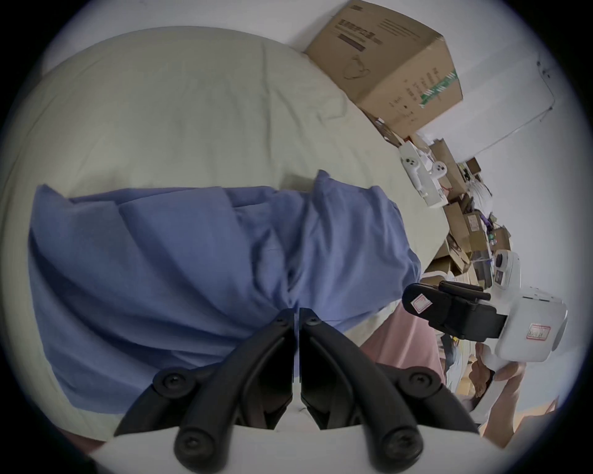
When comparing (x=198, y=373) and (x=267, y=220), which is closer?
(x=198, y=373)

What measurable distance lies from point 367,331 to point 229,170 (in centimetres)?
24.1

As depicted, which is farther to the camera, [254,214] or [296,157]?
[296,157]

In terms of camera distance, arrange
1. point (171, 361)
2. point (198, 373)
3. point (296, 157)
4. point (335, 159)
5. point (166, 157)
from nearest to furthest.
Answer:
point (198, 373)
point (171, 361)
point (166, 157)
point (296, 157)
point (335, 159)

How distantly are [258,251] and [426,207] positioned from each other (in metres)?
0.64

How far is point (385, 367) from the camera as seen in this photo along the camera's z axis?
54 mm

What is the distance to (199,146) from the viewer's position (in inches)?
5.77

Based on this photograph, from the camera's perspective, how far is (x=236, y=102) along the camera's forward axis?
0.19 meters

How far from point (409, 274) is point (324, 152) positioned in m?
0.22

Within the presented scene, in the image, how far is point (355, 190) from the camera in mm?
200

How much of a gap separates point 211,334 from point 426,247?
1.624 feet

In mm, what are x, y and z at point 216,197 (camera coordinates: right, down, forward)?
(-63, -32, 127)

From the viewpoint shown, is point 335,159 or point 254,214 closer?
point 254,214

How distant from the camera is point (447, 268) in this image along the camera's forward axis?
80.6 cm

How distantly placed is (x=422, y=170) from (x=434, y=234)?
0.24m

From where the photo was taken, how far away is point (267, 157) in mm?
188

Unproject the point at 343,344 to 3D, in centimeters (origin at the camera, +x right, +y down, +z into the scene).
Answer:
(2.1, 4.7, 6.7)

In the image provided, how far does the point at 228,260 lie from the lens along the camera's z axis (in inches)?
4.73

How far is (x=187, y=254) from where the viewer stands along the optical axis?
0.10 meters

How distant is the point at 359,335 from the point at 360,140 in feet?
1.32

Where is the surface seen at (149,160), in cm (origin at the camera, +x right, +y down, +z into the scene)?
(-13.6, -7.1, 11.4)

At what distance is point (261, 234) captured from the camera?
14.4cm

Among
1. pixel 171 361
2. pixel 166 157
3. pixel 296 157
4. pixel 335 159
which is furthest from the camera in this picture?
pixel 335 159
